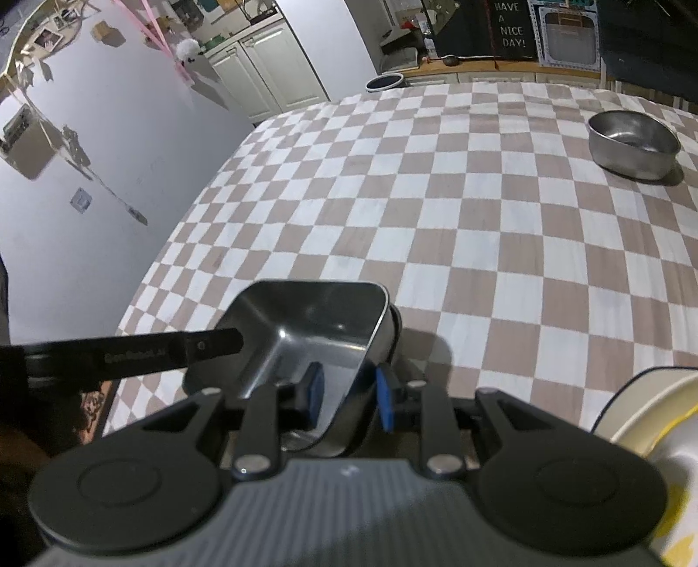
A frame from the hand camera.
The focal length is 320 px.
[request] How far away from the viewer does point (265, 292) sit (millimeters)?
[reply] 239
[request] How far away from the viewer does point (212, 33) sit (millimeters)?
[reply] 1921
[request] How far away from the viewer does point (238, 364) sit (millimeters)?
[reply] 234
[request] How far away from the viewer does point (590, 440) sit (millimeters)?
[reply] 56
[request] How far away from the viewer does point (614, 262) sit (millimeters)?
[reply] 196
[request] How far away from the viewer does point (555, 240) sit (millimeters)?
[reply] 228
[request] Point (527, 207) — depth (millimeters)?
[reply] 255
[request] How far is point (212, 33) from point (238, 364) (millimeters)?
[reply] 3086
